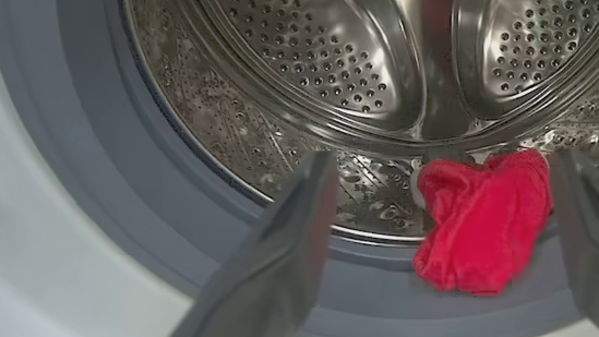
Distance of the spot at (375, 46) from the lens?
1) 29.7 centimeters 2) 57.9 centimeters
2) 57.9 centimeters
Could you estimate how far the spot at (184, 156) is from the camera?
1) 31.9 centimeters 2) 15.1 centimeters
1) 31.9 centimeters
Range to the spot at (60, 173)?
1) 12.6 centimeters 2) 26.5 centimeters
2) 26.5 centimeters
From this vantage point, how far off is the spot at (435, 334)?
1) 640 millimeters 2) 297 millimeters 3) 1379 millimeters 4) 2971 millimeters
2) 297 millimeters
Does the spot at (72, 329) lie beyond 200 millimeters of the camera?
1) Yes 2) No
1) Yes
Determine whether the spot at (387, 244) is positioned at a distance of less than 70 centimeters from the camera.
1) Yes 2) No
1) Yes
